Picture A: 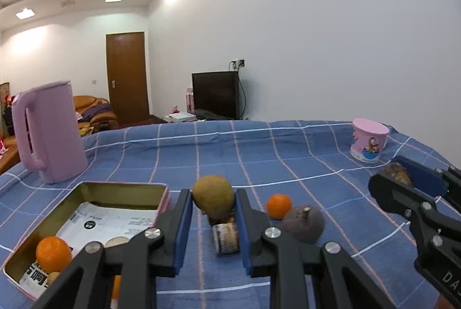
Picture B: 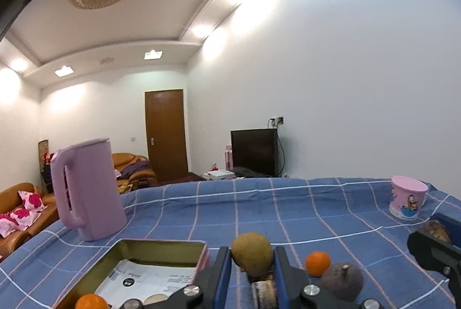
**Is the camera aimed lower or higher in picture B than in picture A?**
higher

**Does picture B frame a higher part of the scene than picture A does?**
yes

